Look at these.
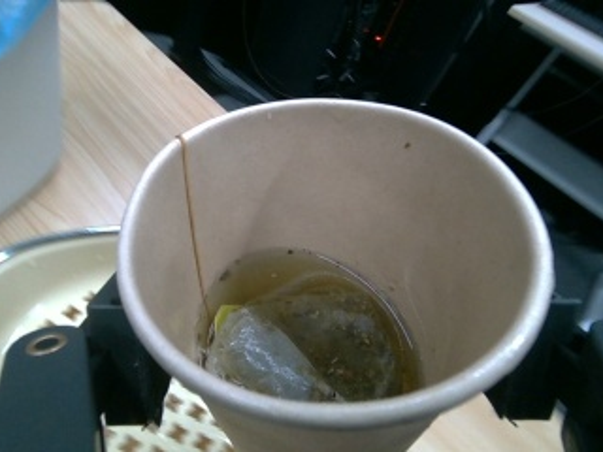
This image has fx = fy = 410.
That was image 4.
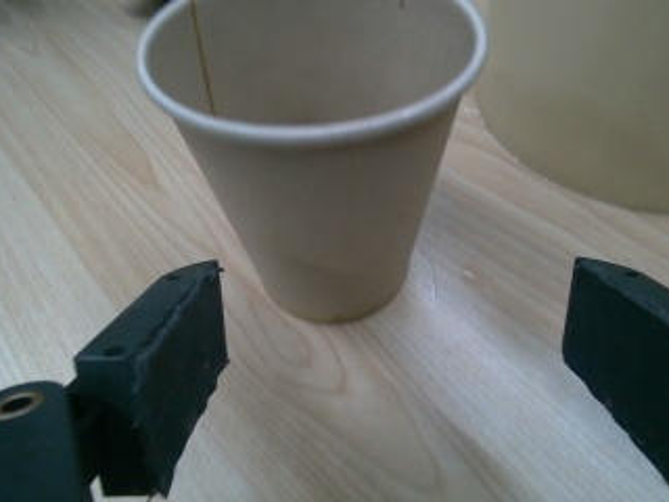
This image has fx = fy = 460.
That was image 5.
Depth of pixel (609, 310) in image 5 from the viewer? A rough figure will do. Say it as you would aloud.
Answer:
Seven centimetres
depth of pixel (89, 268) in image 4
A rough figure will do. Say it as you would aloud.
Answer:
Nineteen centimetres
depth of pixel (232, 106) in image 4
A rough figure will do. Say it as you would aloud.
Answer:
One hundred sixty-seven centimetres
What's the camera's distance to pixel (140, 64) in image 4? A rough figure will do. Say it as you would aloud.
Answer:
Fifty-two centimetres
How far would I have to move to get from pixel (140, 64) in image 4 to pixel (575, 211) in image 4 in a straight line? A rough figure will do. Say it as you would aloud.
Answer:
Two hundred centimetres
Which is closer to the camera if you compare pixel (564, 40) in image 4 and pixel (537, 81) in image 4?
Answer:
Pixel (564, 40) in image 4
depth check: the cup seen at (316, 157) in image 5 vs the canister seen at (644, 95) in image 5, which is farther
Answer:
The canister
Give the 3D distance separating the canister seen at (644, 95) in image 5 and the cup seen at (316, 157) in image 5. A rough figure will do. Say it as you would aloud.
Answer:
Twelve centimetres
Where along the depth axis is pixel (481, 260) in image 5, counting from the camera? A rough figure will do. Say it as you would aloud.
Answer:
Sixteen centimetres
